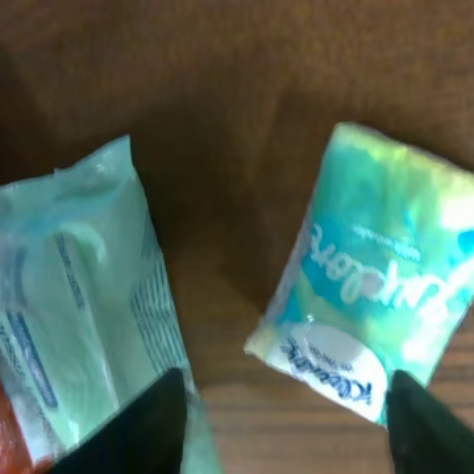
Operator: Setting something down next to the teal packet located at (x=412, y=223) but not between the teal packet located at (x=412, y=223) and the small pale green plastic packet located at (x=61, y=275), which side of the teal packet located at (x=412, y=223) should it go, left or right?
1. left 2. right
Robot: 2.
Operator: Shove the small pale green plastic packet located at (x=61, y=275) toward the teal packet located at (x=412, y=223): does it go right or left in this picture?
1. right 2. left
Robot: 1.
